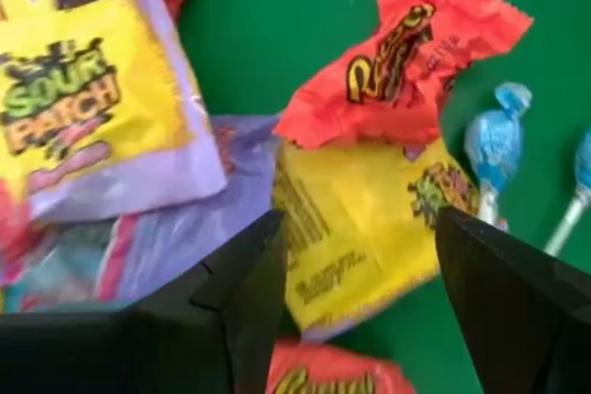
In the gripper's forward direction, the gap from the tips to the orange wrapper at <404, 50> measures 44 millimetres.
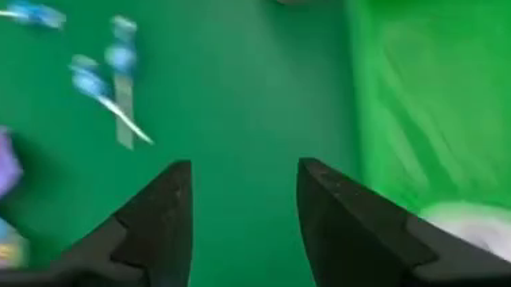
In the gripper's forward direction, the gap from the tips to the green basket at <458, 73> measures 177 millimetres.
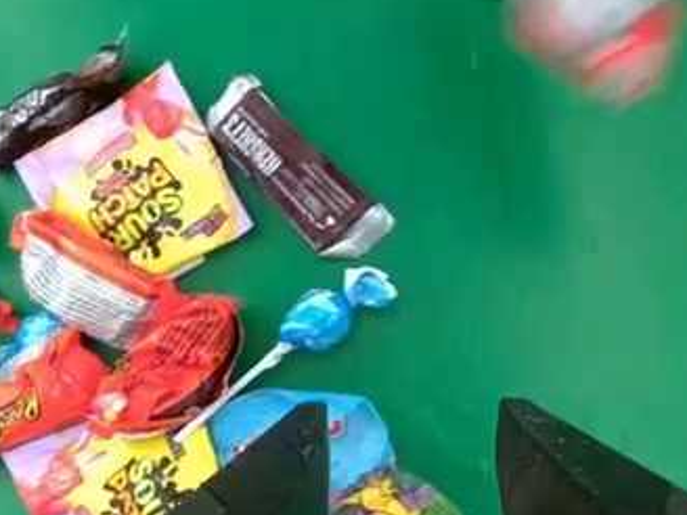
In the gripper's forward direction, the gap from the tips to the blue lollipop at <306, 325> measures 126 millimetres.
